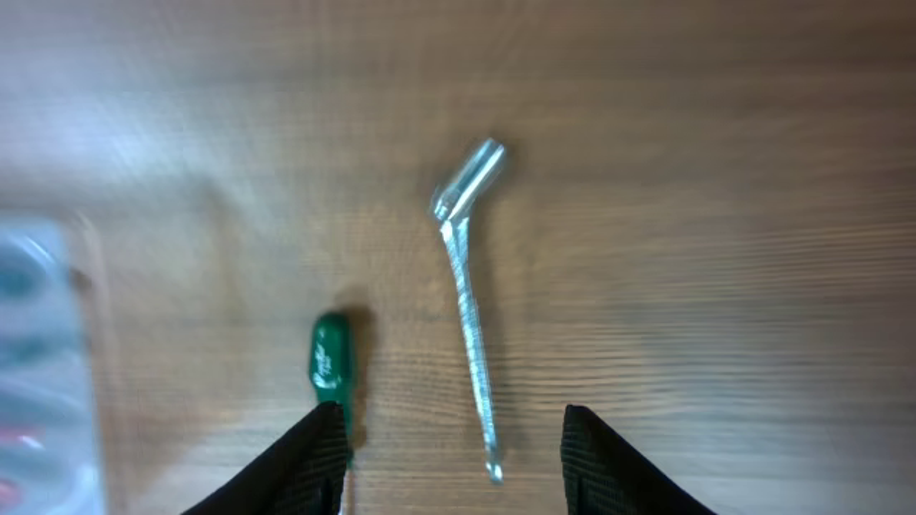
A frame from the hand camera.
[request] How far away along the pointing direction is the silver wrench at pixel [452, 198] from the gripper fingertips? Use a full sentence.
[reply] Along the gripper's pointing direction, the silver wrench at pixel [452, 198] lies ahead of the fingertips by 105 mm.
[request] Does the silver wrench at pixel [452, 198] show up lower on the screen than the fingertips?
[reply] No.
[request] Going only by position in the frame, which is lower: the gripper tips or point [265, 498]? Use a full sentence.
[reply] Point [265, 498] is lower in the frame.
